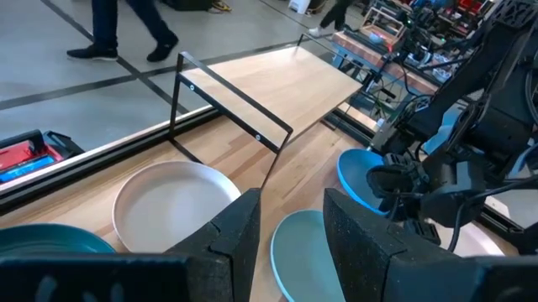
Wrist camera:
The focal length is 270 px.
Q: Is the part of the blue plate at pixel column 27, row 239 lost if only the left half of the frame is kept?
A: No
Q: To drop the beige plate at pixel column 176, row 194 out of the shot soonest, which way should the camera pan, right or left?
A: Right
